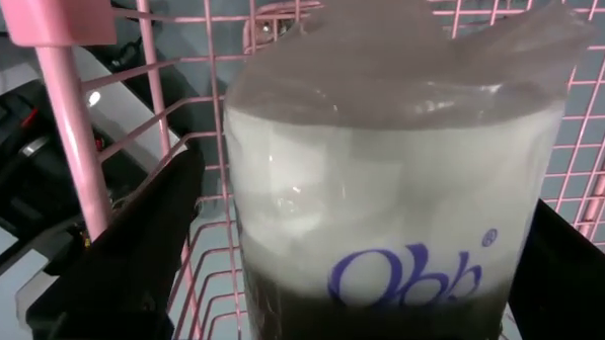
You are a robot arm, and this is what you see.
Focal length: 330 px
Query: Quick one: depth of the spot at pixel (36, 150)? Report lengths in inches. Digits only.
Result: 24.1
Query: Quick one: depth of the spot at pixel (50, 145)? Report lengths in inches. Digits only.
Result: 24.1
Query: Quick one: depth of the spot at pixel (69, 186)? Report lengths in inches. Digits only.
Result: 25.4
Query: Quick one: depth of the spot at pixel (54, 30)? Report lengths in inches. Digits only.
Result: 3.2
